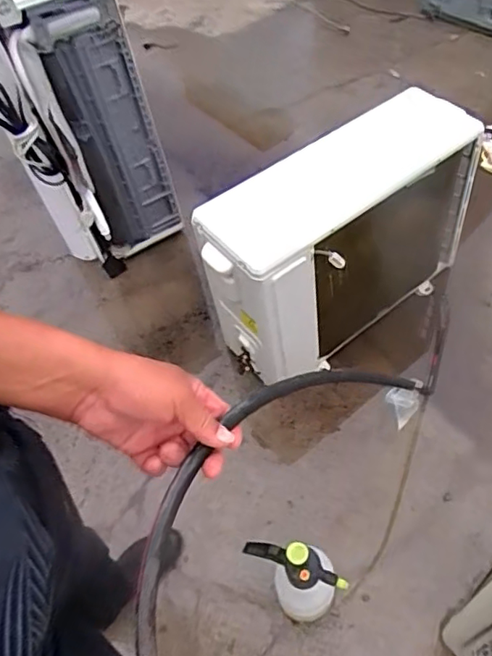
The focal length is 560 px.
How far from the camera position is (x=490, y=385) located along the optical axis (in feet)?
5.26

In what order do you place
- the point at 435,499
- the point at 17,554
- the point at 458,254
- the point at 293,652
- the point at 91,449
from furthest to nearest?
the point at 458,254
the point at 91,449
the point at 435,499
the point at 293,652
the point at 17,554

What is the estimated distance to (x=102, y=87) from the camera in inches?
64.40

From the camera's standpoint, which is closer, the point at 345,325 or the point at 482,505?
the point at 482,505

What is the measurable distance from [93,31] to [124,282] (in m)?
0.80

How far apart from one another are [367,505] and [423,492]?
0.497ft

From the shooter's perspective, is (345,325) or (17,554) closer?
(17,554)

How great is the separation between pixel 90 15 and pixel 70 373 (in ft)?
4.50

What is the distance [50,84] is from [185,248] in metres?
0.72

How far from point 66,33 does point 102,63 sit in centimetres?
12.4

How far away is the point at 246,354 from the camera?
5.137 ft

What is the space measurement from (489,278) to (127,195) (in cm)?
121.9

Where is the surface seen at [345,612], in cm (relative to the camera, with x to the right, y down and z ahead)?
(23.7, 67.1, 130.6)

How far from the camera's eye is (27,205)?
2.36 m

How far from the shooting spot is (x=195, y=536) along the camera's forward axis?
4.762 ft

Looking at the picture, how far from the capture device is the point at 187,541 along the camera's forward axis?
4.745 feet

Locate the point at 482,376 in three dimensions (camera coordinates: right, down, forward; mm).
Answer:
(714, 148, 1616)

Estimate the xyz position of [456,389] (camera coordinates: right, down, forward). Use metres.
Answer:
(0.622, 0.182, 1.596)

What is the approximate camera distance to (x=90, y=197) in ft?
5.76

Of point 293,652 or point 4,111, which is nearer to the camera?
point 293,652

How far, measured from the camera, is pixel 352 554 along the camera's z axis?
1375 mm

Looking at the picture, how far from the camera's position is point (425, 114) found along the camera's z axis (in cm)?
144.1

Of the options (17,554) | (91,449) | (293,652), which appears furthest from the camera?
(91,449)
